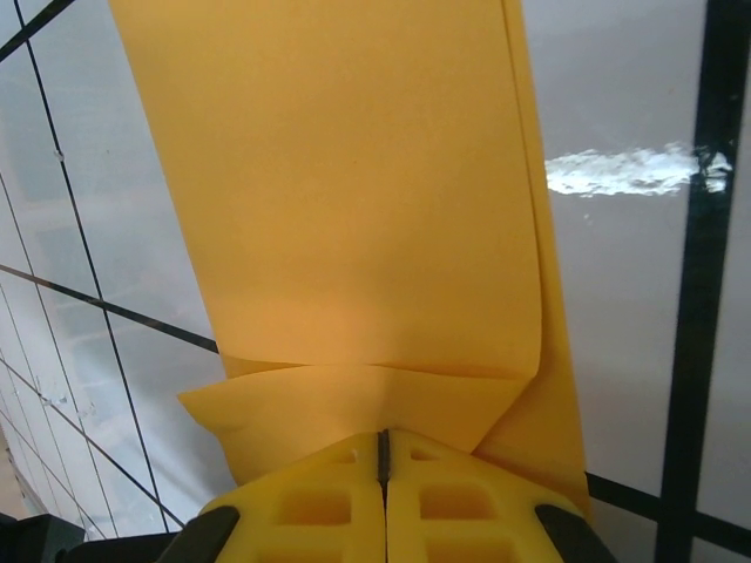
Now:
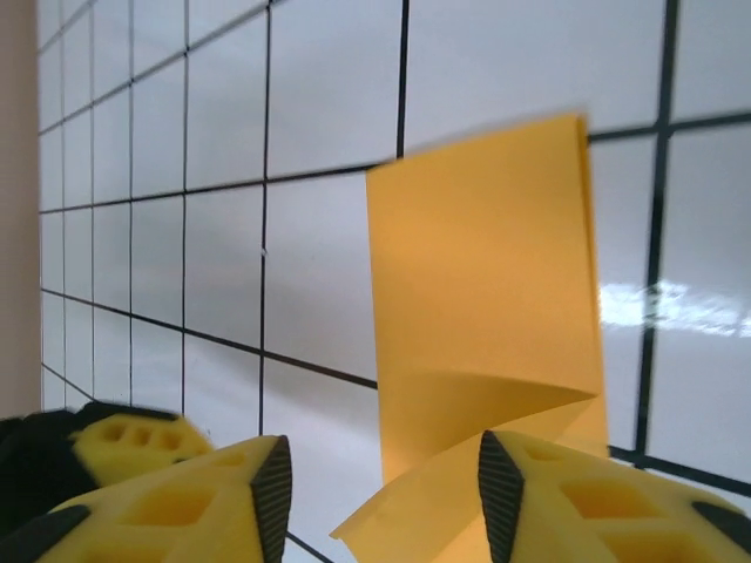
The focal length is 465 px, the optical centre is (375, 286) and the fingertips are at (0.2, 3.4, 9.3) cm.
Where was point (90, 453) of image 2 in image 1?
out of view
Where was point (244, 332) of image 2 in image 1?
[74, 275]
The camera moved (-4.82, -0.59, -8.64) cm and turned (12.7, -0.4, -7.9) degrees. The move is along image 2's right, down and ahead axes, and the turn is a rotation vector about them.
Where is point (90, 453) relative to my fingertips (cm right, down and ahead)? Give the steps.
Match in image 1: out of view, so can't triangulate
Depth by eye: about 17.9 cm
Right of the camera = (x - centre x) * depth / focal length = (90 - 375) * 17.9 / 465 = -11.0 cm
Down from the camera = (y - centre y) * depth / focal length = (453 - 286) * 17.9 / 465 = 6.4 cm
Offset = (right, down, depth) - fingertips = (-11.0, 6.4, 17.9) - (0.2, 3.4, 9.3) = (-11.2, 3.0, 8.6) cm
Between the fingers? no
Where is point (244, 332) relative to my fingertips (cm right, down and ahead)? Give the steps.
Match in image 1: (74, 275)
Lens distortion: small
Corrected for the turn = (74, 275) rotated by (-12.7, 0.4, 7.9) degrees = (73, 337)
Disparity in x = 73 - 244 = -171 px
Pixels from centre = 73 - 375 = -302 px
Depth = (focal length * move right - pixels from centre * move ahead) / disparity = (465 * (-4.82) - (-302) * (-8.64)) / (-171) = (-2241.3 - 2609.28) / (-171) = -4850.58 / (-171) = 28.4 cm
Right of the camera = (x - centre x) * depth / focal length = (244 - 375) * 28.4 / 465 = -8.0 cm
Down from the camera = (y - centre y) * depth / focal length = (332 - 286) * 28.4 / 465 = 2.8 cm
Offset = (right, down, depth) - fingertips = (-8.0, 2.8, 28.4) - (0.2, 3.4, 9.3) = (-8.2, -0.6, 19.1) cm
Between the fingers? no
